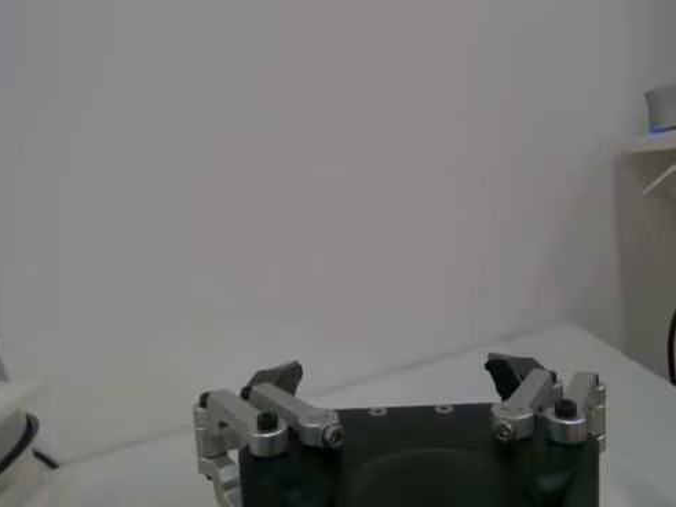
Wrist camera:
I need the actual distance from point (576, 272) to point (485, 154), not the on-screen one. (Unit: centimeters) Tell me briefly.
As the crow flies, point (576, 272) to point (485, 154) is 20.8 cm.
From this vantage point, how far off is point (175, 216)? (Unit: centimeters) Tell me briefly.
The camera is separated from point (175, 216) by 57.9 cm.
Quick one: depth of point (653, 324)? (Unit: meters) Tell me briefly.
Point (653, 324) has a depth from the camera of 0.615 m.
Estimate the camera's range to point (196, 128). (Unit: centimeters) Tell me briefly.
The distance from the camera to point (196, 128) is 55.5 cm.
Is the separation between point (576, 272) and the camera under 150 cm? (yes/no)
Yes.
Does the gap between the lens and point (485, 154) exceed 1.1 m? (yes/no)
No.
